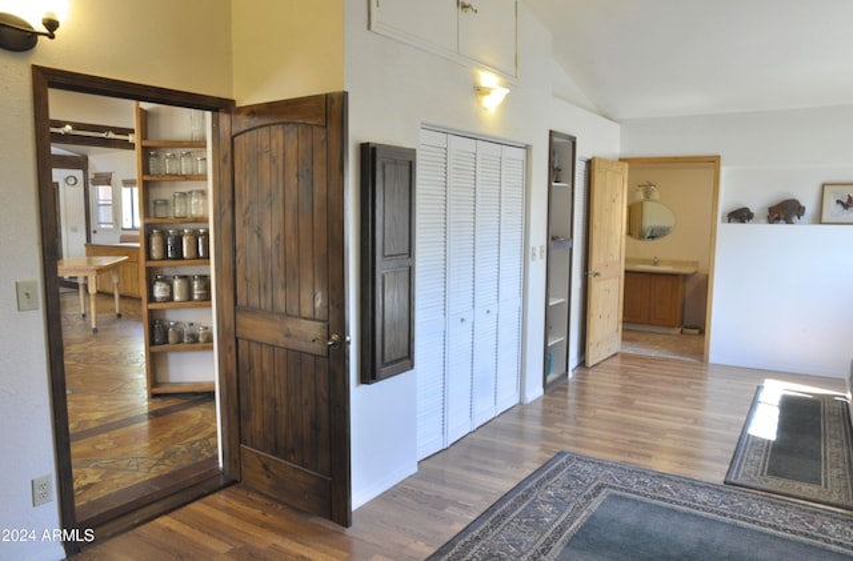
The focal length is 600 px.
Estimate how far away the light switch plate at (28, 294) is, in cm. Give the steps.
Opposite edges: (27, 280), (27, 311)
Physical span ≈ 13.0 cm
Apparent span = 311 − 280 = 31 px
Depth = focal length × physical span ÷ apparent span = 600 × 13.0 ÷ 31 = 251.6 cm
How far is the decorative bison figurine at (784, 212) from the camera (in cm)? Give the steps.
Opposite edges: (767, 211), (805, 211)
Physical span ≈ 36.7 cm
Apparent span = 805 − 767 = 38 px
Depth = focal length × physical span ÷ apparent span = 600 × 36.7 ÷ 38 = 579.5 cm
